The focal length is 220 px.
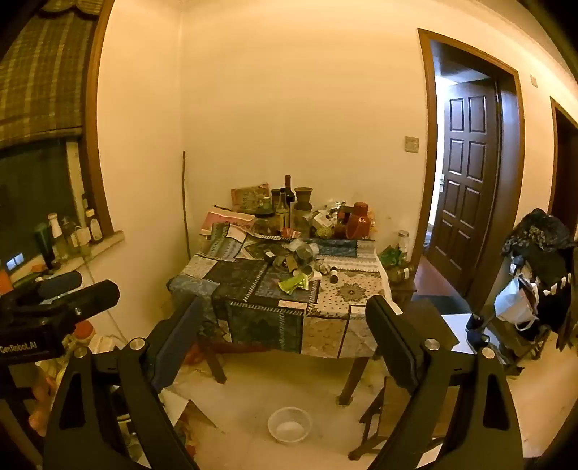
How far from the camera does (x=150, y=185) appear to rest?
1.112 metres

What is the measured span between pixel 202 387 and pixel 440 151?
296.9cm

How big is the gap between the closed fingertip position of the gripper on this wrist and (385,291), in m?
0.657

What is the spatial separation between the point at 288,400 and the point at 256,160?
4.540 ft

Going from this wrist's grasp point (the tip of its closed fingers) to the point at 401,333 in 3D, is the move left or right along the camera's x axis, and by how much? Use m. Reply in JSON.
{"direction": "right", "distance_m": 0.050}

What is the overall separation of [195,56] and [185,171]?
33.06 inches

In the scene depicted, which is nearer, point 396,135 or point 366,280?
point 366,280

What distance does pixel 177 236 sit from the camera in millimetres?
1415

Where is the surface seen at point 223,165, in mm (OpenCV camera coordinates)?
(-376, -472, 1325)

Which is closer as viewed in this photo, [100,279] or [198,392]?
[100,279]

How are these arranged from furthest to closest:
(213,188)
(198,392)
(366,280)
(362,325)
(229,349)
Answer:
(213,188) → (229,349) → (198,392) → (366,280) → (362,325)

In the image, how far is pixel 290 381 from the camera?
3.562 ft

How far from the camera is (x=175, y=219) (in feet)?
4.507

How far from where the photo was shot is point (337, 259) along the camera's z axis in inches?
35.12

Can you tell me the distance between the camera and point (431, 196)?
109.1 cm

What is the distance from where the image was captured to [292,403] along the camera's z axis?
3.122 feet

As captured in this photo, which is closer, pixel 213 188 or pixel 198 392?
pixel 198 392

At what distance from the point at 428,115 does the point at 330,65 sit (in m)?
0.616

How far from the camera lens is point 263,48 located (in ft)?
3.122

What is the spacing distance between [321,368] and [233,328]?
29.43 inches

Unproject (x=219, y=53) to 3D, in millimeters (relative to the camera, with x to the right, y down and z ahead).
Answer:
(-395, -1177, 1000)

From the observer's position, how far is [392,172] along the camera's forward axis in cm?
111.1

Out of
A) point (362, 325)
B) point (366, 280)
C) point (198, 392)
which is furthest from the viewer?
point (198, 392)

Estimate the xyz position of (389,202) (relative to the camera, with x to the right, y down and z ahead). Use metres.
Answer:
(0.630, -0.217, 1.183)

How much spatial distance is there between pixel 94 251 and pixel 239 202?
0.896 meters

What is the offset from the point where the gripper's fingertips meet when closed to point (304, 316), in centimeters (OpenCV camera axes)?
(6.5, 19.0, 49.9)

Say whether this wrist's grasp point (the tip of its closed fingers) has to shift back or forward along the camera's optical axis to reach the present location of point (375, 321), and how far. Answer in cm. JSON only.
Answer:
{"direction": "back", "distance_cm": 2.8}
